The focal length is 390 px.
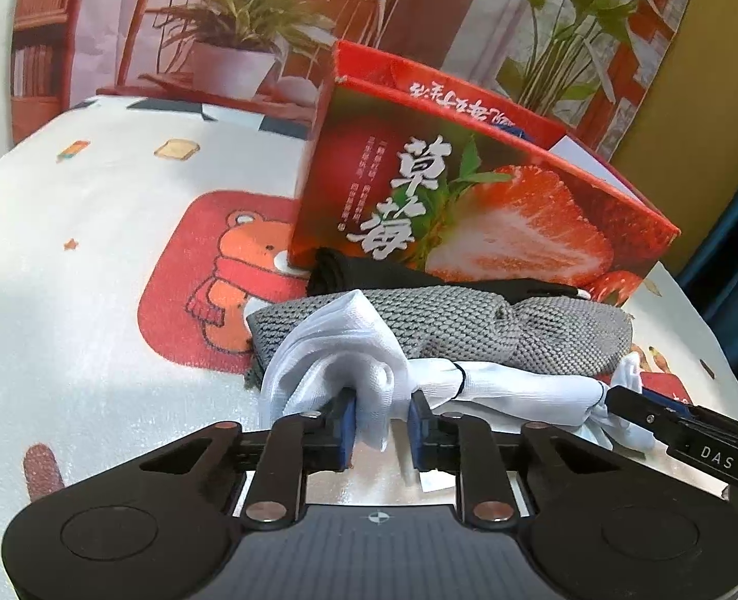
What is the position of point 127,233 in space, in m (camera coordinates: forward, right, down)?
(0.219, -0.161, -0.045)

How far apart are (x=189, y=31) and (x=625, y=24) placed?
27.88 inches

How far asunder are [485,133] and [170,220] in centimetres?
21.2

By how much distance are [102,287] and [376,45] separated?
50.6 centimetres

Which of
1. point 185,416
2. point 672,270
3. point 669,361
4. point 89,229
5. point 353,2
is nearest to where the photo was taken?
point 185,416

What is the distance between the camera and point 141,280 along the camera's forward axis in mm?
197

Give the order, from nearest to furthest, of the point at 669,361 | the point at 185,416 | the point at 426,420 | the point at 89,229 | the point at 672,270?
the point at 426,420
the point at 185,416
the point at 89,229
the point at 669,361
the point at 672,270

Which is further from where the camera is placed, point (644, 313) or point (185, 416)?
point (644, 313)

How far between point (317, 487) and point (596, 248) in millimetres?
243

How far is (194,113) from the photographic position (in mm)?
395

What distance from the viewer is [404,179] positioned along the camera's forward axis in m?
0.21

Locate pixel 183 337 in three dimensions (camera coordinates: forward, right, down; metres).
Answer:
(0.182, -0.096, 0.019)

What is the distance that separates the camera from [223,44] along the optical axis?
1.513 feet

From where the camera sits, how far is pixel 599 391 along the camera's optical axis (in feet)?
0.60

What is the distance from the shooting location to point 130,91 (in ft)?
1.59

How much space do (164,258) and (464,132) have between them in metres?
0.19

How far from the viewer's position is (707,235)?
540 mm

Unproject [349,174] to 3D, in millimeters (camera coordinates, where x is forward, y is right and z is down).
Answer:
(203, -11, -68)

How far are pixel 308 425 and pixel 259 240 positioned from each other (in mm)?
187

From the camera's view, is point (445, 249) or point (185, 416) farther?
point (445, 249)

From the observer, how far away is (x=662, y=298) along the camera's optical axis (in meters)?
0.44

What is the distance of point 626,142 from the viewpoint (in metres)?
0.57
